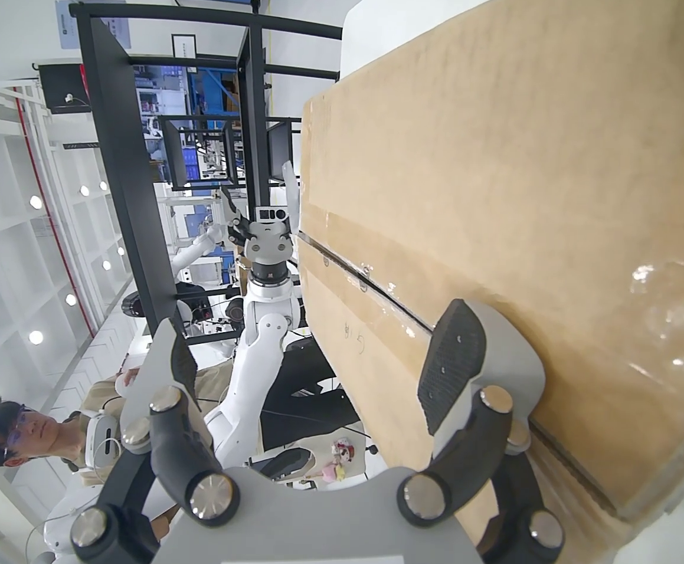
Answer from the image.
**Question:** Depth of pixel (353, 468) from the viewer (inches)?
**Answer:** 45 inches.

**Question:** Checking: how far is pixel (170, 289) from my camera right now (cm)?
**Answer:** 91 centimeters.

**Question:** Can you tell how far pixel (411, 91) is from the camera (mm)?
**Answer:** 136 millimeters.

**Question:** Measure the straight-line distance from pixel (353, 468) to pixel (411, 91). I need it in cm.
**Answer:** 132 centimeters.

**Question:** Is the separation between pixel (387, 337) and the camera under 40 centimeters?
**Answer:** Yep.

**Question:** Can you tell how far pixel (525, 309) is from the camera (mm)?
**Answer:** 97 millimeters.

